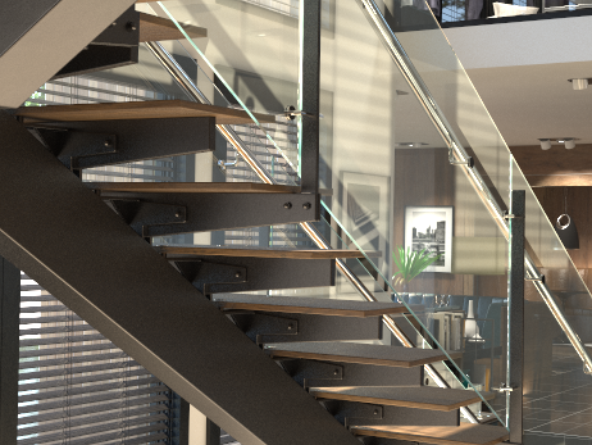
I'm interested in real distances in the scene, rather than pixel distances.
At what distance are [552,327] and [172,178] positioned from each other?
1661 millimetres

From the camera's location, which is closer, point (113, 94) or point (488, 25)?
point (113, 94)

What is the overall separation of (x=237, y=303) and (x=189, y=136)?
35.3 inches

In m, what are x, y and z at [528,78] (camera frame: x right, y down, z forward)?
(1.83, -1.13, 8.88)

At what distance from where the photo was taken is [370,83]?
3335mm

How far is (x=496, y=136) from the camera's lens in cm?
412

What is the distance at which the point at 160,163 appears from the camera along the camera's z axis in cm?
421

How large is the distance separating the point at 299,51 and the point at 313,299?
1.06 meters

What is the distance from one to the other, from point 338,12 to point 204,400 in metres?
1.27

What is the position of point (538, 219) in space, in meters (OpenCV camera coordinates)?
(0.96, -0.01, 4.48)

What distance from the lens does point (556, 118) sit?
456 inches

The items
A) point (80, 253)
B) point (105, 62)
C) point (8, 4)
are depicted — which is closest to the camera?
point (8, 4)

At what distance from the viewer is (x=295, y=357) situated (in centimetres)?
382

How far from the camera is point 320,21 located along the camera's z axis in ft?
10.2

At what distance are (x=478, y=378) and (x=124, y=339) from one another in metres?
1.36

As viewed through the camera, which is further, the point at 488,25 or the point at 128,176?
the point at 488,25

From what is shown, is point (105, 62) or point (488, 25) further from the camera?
point (488, 25)

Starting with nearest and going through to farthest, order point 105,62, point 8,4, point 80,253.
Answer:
1. point 8,4
2. point 105,62
3. point 80,253

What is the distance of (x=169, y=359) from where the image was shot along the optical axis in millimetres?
3375

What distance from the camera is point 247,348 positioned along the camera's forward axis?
12.2ft

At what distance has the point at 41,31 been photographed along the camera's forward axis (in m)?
1.59

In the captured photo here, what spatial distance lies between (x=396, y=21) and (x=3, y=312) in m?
2.99

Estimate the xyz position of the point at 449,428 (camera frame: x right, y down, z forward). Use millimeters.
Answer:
(592, 797, 4362)
